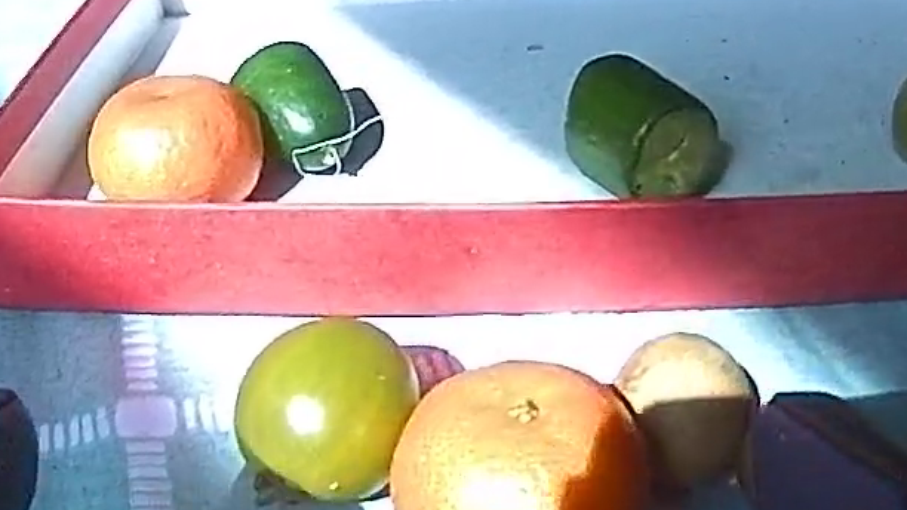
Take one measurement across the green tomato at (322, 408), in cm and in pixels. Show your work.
Physical size ≈ 3.3 cm
Endpoints: (292, 486), (356, 320)
Size in pixels = √((356 − 292)² + (486 − 320)²) = 178 px
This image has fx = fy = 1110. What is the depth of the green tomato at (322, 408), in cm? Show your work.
Depth = focal length × physical size / size in pixels = 1110 × 3.3 / 178 = 20.6 cm
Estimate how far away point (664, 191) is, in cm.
27.2
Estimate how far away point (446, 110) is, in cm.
33.6
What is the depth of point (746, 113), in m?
0.322
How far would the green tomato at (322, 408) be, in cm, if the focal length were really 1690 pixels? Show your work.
Depth = focal length × physical size / size in pixels = 1690 × 3.3 / 178 = 31.3 cm
